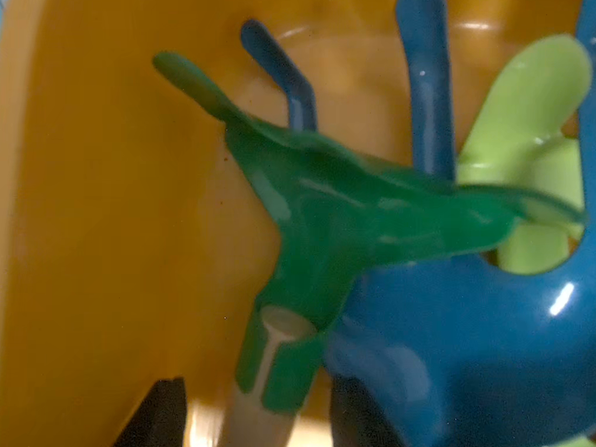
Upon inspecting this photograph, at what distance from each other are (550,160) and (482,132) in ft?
0.051

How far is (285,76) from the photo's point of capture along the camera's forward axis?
0.102 meters

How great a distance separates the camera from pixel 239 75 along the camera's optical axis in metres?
0.104

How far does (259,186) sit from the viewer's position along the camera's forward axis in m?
0.101

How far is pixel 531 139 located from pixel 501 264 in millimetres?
28

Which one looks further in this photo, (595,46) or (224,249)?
(224,249)

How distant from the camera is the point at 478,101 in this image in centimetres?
10.5

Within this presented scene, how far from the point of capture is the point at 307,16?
0.328 ft

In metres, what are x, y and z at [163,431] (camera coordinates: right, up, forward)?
(-0.027, -0.037, 0.079)

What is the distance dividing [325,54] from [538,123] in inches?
2.04

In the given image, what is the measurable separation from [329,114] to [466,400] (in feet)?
0.241

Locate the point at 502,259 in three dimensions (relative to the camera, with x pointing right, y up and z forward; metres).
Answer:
(0.048, -0.007, 0.102)

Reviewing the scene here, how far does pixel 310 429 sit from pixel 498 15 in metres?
0.113

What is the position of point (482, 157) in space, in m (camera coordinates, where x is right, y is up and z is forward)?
(0.043, 0.015, 0.100)

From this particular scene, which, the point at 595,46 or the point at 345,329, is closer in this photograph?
the point at 595,46

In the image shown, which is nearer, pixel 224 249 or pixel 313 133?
pixel 313 133

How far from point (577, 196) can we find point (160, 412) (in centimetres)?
10.0

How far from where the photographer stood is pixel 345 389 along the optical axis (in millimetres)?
94

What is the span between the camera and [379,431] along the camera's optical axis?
0.082 metres

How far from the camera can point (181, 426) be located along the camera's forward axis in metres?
0.092

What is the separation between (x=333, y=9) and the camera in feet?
0.326
